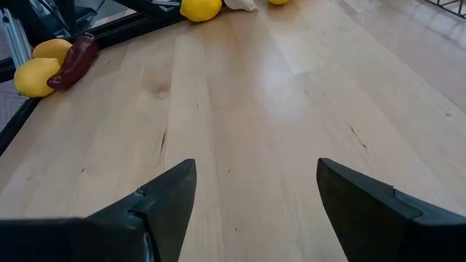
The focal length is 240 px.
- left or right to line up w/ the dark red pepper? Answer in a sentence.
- In this image, the dark red pepper sits on the gripper's left.
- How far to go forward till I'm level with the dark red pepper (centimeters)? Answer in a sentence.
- Only counting the approach direction, the dark red pepper is forward of the fingertip plane by 30.2 cm.
